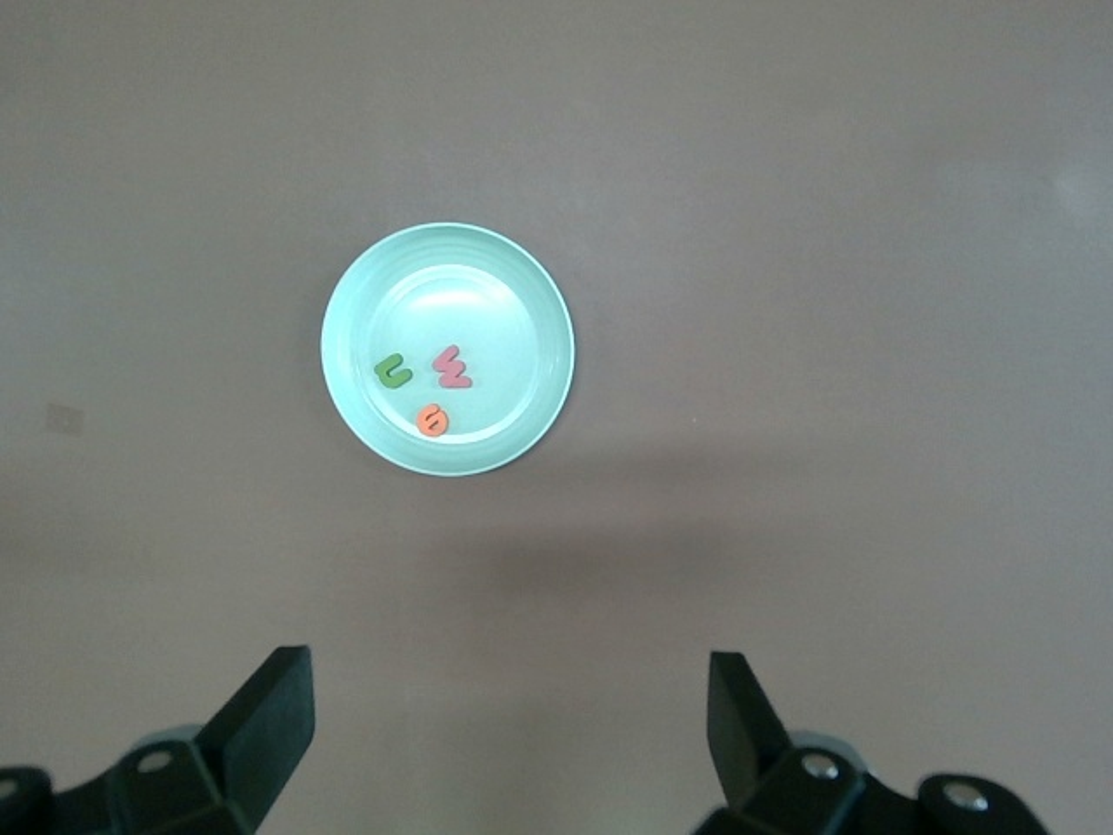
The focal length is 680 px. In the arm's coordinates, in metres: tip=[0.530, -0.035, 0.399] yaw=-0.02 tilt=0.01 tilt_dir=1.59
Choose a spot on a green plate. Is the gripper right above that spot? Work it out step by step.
Green plate: pixel (524, 294)
Spot straight below the gripper: (543, 441)
Error right in the image ≈ -0.013 m
Error up in the image ≈ 0.120 m
Image right, in the arm's axes = (cos(yaw), sin(yaw)) = (cos(-0.02), sin(-0.02)) = (1.000, -0.020)
Image up, in the arm's axes = (-sin(yaw), cos(yaw)) = (0.020, 1.000)
Move = error right × image right + error up × image up = -0.013 × (1.000, -0.020) + 0.120 × (0.020, 1.000) = (-0.011, 0.120) m
New position = tip + move = (0.530, -0.035) + (-0.011, 0.120) = (0.519, 0.085) m
Distance to move = √((-0.011)² + 0.120²) = 0.121 m
Lined up (within 0.02 m)? 0.121 ≥ 0.02, so no
